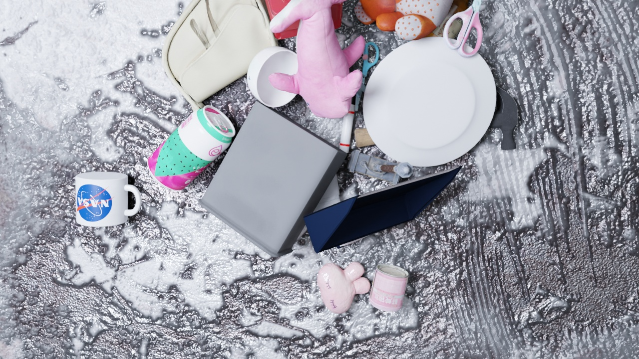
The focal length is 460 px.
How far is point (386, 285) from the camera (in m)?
0.89
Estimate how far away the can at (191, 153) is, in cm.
85.7
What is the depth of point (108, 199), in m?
0.84
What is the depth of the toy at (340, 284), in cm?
93.5
